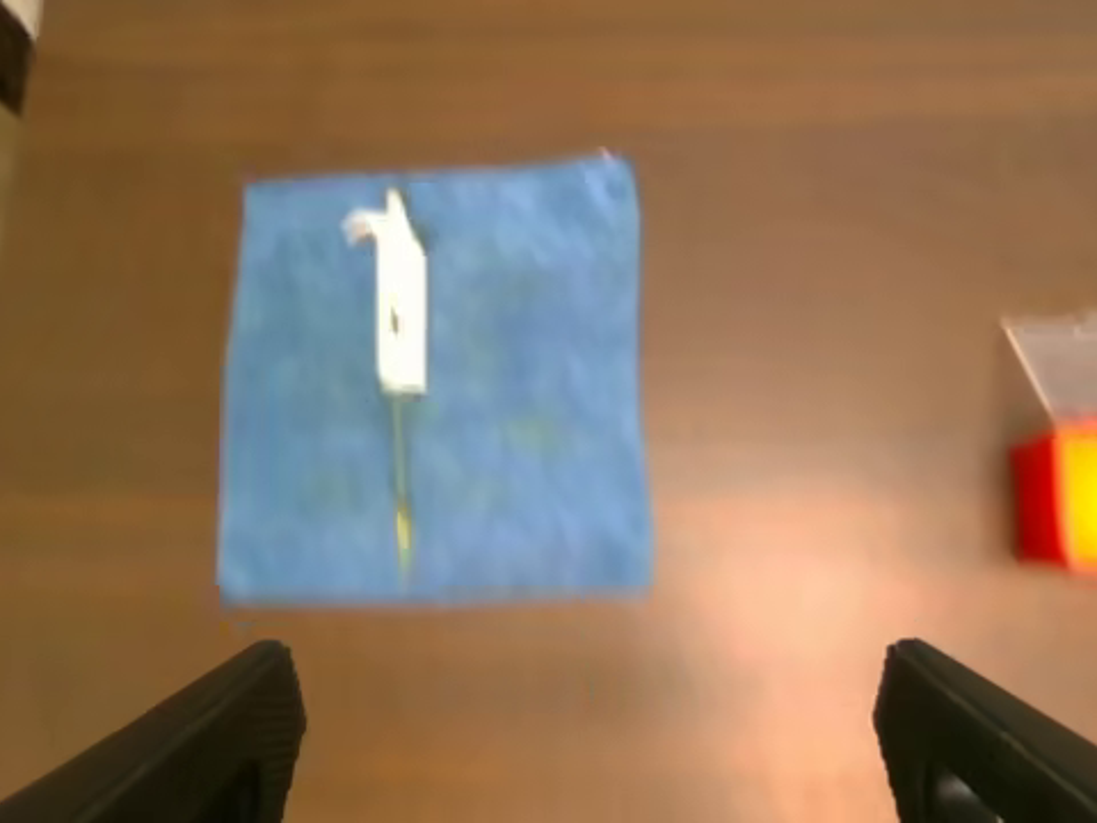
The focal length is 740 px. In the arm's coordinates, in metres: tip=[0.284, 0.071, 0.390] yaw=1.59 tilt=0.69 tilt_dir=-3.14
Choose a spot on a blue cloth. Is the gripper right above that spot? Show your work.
Blue cloth: pixel (519, 412)
Going straight down, the gripper lands at: (600, 601)
Error right in the picture ≈ -0.058 m
Error up in the picture ≈ 0.125 m
Picture right, in the arm's axes = (cos(yaw), sin(yaw)) = (cos(1.59), sin(1.59)) = (-0.019, 1.000)
Picture up, in the arm's axes = (-sin(yaw), cos(yaw)) = (-1.000, -0.019)
Move = error right × picture right + error up × picture up = -0.058 × (-0.019, 1.000) + 0.125 × (-1.000, -0.019) = (-0.124, -0.060) m
Target = tip + move = (0.284, 0.071) + (-0.124, -0.060) = (0.160, 0.011) m
Distance to move = √((-0.124)² + (-0.060)²) = 0.138 m
Lined up (within 0.02 m)? 0.138 ≥ 0.02, so no
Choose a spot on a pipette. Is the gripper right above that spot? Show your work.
Pipette: pixel (398, 309)
Going straight down, the gripper lands at: (600, 601)
Error right in the picture ≈ -0.141 m
Error up in the picture ≈ 0.192 m
Picture right, in the arm's axes = (cos(yaw), sin(yaw)) = (cos(1.59), sin(1.59)) = (-0.019, 1.000)
Picture up, in the arm's axes = (-sin(yaw), cos(yaw)) = (-1.000, -0.019)
Move = error right × picture right + error up × picture up = -0.141 × (-0.019, 1.000) + 0.192 × (-1.000, -0.019) = (-0.189, -0.145) m
Target = tip + move = (0.284, 0.071) + (-0.189, -0.145) = (0.095, -0.074) m
Distance to move = √((-0.189)² + (-0.145)²) = 0.238 m
Lined up (within 0.02 m)? 0.238 ≥ 0.02, so no
